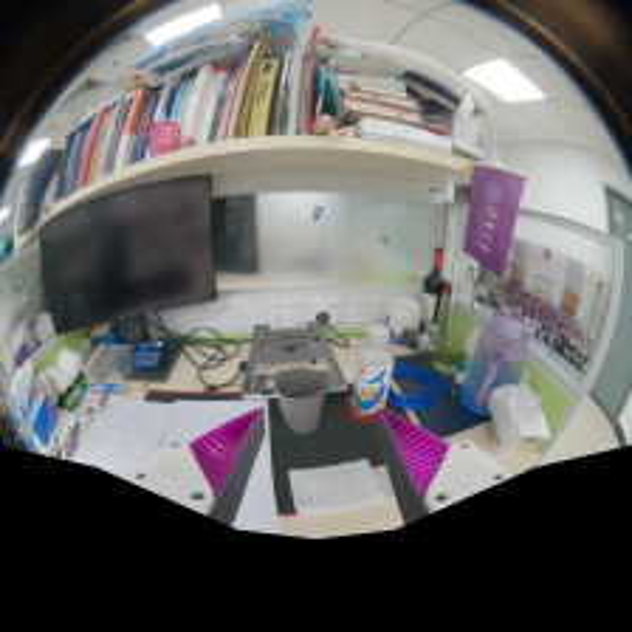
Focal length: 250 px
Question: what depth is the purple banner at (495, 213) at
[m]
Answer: It's 0.313 m away.

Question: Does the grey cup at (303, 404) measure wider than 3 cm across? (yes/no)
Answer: Yes.

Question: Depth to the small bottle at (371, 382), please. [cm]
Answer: That's 39.8 cm.

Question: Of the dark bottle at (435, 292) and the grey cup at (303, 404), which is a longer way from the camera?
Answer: I think the dark bottle.

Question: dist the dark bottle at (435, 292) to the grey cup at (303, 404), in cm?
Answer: Somewhere around 49.6 cm.

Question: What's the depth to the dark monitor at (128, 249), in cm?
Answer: 44.0 cm, roughly.

